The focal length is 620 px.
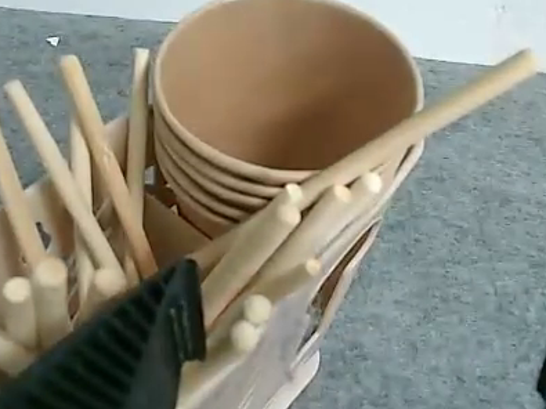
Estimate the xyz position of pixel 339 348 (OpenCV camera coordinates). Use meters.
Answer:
(0.030, 0.066, 0.294)

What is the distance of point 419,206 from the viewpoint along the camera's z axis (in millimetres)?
355

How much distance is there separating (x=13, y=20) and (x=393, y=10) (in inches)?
11.44

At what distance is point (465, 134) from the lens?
40.0 centimetres

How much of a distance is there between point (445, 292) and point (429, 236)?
3.4cm

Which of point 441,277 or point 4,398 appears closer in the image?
point 4,398

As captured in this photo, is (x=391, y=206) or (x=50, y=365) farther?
(x=391, y=206)

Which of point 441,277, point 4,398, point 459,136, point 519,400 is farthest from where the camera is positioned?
point 459,136

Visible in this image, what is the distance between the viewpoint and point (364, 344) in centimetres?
29.8

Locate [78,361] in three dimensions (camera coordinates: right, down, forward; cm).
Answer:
(-2.9, 2.4, 9.4)

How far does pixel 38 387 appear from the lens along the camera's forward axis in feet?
0.291

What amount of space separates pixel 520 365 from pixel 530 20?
0.310 metres

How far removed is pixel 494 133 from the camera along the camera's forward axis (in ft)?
1.327

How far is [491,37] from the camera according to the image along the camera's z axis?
483mm

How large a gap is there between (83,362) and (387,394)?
21.6cm

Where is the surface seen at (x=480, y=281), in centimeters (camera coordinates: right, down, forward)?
(10.6, 3.9, 33.1)

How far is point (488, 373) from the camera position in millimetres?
300

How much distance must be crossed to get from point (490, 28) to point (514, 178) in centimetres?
16.5

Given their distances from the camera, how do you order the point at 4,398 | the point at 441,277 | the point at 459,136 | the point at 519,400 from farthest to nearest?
1. the point at 459,136
2. the point at 441,277
3. the point at 519,400
4. the point at 4,398

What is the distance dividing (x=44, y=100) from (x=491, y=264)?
0.879ft

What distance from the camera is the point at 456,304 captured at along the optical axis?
0.320 metres

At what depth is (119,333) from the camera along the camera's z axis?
10.0 cm

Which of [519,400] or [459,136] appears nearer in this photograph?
[519,400]
